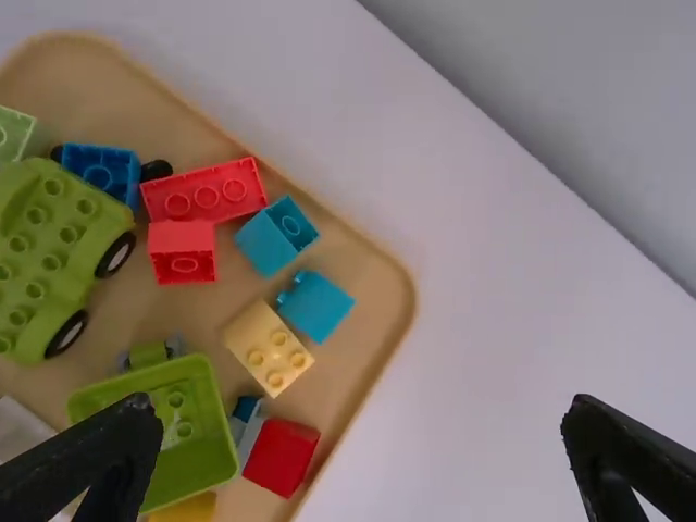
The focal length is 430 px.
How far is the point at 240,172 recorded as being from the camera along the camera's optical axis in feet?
0.810

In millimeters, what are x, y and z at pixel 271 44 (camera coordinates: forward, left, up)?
(268, 55, 140)

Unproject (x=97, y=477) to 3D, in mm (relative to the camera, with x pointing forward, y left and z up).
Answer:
(74, 46, -38)

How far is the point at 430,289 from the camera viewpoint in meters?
0.290

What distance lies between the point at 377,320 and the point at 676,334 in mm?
266

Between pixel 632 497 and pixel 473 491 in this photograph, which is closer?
pixel 632 497

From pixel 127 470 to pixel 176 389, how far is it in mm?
135

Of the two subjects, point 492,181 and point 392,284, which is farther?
point 492,181

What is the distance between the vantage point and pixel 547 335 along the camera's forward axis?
31.5cm

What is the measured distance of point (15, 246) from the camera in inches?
7.69

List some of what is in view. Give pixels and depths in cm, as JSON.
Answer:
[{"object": "green tub", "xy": [201, 445], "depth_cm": 21.3}, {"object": "short red block", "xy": [181, 249], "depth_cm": 21.3}, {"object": "pale yellow block", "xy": [270, 347], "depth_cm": 23.9}, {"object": "long red block", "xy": [206, 194], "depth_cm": 24.0}]

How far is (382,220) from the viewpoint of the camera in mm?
283

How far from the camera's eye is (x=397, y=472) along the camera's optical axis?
0.278 metres

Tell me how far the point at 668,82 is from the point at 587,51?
0.156 feet

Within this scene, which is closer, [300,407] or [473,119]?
[300,407]

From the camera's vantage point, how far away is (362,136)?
282 millimetres

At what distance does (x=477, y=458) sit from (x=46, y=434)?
10.34 inches

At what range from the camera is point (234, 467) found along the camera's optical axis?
0.205 metres
